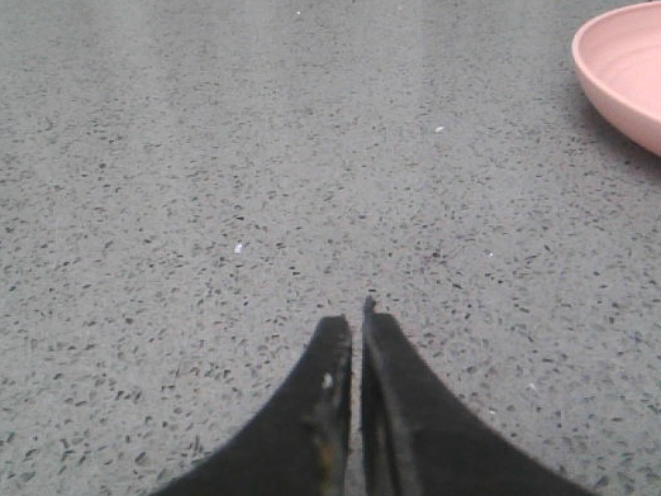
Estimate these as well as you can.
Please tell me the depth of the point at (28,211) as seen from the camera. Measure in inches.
9.8 inches
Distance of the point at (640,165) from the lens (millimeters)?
255 millimeters
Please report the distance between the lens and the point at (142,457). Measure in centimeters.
16.0 centimeters
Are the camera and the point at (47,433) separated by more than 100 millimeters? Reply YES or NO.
YES
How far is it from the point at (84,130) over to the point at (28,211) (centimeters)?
6.9 centimeters
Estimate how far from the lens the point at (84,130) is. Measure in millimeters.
305 millimeters
